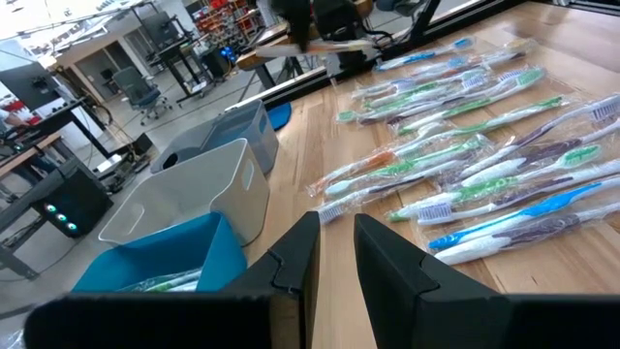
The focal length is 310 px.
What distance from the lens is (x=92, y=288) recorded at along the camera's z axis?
35.3cm

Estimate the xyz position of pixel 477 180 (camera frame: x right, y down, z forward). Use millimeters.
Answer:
(159, 3, 301)

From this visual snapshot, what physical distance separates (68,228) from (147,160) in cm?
153.7

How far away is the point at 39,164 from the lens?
3393 mm

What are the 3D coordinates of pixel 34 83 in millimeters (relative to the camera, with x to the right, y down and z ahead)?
(-3208, -1087, 3583)

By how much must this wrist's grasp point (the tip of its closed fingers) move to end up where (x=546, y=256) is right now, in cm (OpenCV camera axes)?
(15.6, 3.7, 11.1)

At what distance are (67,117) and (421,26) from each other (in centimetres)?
453.4

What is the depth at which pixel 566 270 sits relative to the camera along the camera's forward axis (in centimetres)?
20.8

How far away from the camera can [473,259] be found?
0.801 ft

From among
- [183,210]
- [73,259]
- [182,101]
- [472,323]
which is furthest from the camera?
[182,101]

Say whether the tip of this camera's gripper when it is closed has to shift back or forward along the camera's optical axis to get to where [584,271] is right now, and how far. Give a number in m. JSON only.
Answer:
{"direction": "forward", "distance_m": 0.094}

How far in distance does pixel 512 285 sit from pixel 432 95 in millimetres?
325

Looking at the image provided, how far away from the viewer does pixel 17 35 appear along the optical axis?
3.95 m

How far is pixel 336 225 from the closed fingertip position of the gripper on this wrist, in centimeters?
23.4

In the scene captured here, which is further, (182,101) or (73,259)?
(182,101)

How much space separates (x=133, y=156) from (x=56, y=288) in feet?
8.00

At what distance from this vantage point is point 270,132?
21.58 inches

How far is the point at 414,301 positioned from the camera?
60 millimetres

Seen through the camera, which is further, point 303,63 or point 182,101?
point 182,101

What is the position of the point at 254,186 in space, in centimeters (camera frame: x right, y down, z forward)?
(-7.7, 1.1, 41.6)

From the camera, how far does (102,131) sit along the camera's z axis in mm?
4892

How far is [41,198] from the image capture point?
10.013 feet

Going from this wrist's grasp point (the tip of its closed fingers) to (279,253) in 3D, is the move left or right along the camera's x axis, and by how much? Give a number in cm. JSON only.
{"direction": "left", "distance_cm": 1.8}

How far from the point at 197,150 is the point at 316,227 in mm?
623

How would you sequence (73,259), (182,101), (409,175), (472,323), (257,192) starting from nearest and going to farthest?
(472,323) → (409,175) → (257,192) → (73,259) → (182,101)

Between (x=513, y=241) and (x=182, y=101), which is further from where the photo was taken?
(x=182, y=101)

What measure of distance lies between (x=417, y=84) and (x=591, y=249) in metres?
0.38
